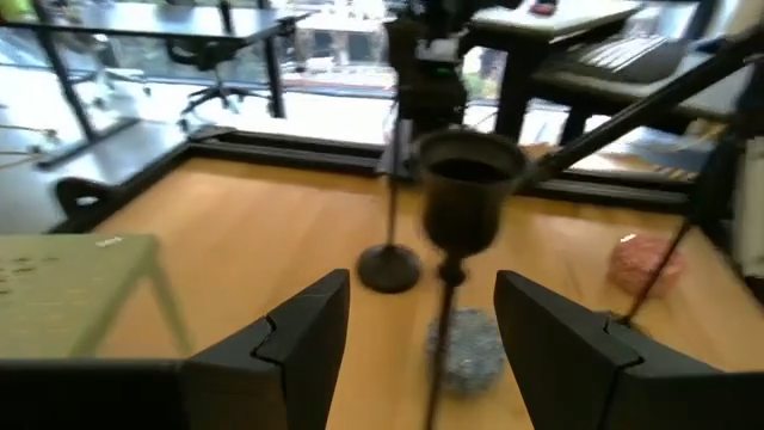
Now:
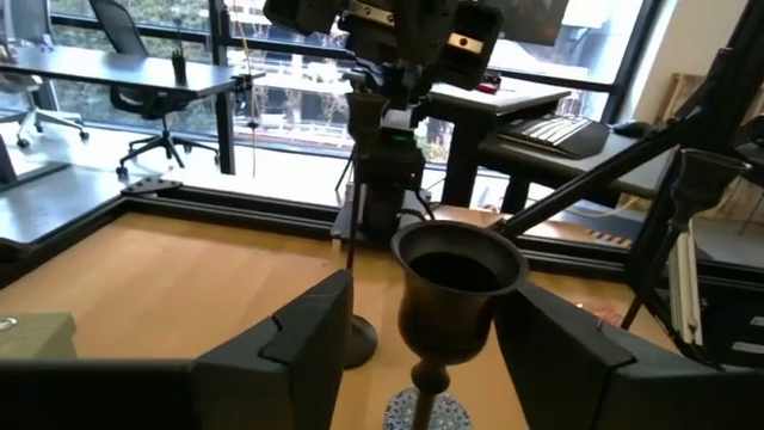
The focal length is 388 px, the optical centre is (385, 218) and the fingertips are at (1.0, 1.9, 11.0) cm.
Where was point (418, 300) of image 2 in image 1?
[438, 199]
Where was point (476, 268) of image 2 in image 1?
[489, 170]
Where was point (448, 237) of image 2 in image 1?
[464, 146]
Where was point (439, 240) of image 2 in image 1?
[457, 149]
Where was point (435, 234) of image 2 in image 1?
[453, 144]
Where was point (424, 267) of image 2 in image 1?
[442, 173]
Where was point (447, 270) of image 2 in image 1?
[463, 172]
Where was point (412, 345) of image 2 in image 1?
[437, 242]
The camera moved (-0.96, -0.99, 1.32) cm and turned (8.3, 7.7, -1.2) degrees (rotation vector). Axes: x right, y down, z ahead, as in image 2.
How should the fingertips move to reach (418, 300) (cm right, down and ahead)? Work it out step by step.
Same point in image 1: (438, 199)
Lens distortion: small
Without the rotation = (438, 199) rotated by (-8.3, -7.7, 1.2) degrees = (385, 256)
Disparity in y = 256 - 300 = -44 px
Pixels from centre = 256 - 218 = 38 px
Depth = (focal length * move down - pixels from centre * move ahead) / disparity = (388 * (-0.99) - 38 * 1.32) / (-44) = (-384.12 - 50.16) / (-44) = -434.28 / (-44) = 9.9 cm
Right of the camera = (x - centre x) * depth / focal length = (418 - 385) * 9.9 / 388 = 0.8 cm
Down from the camera = (y - centre y) * depth / focal length = (300 - 218) * 9.9 / 388 = 2.1 cm
Offset = (right, down, depth) - fingertips = (0.8, 2.1, 9.9) - (1.0, 1.9, 11.0) = (-0.2, 0.2, -1.1) cm
If I closed now, would that point be between the fingertips? yes
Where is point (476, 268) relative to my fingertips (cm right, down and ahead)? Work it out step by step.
Same point in image 1: (489, 170)
Lens distortion: small
Without the rotation = (489, 170) rotated by (-8.3, -7.7, 1.2) degrees = (435, 229)
Disparity in x = 435 - 476 = -41 px
Pixels from centre = 435 - 385 = 50 px
Depth = (focal length * move right - pixels from centre * move ahead) / disparity = (388 * (-0.96) - 50 * 1.32) / (-41) = (-372.48 - 66) / (-41) = -438.48 / (-41) = 10.7 cm
Right of the camera = (x - centre x) * depth / focal length = (476 - 385) * 10.7 / 388 = 2.5 cm
Down from the camera = (y - centre y) * depth / focal length = (268 - 218) * 10.7 / 388 = 1.4 cm
Offset = (right, down, depth) - fingertips = (2.5, 1.4, 10.7) - (1.0, 1.9, 11.0) = (1.5, -0.5, -0.3) cm
If I closed now, would that point be between the fingertips? yes
